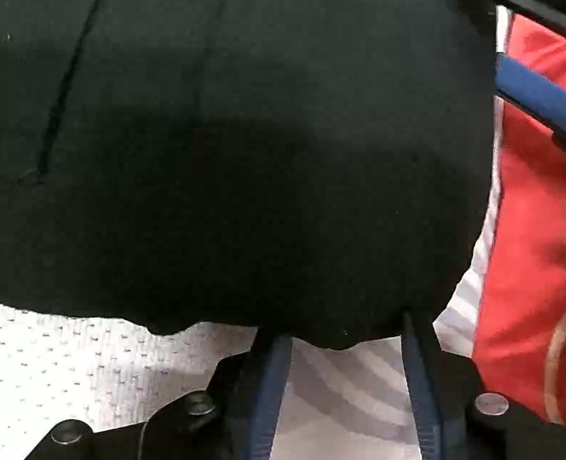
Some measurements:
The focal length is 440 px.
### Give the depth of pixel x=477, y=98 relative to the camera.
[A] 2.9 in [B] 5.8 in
[B] 5.8 in

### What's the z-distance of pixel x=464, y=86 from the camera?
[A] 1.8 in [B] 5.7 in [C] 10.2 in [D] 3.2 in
[B] 5.7 in

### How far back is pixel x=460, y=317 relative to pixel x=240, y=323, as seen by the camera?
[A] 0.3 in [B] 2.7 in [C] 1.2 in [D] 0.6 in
[B] 2.7 in

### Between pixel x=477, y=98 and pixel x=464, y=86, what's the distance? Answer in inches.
0.3 in

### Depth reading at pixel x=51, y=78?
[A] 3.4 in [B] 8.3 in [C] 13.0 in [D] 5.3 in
[A] 3.4 in

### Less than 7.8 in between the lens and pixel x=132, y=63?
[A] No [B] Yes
[B] Yes

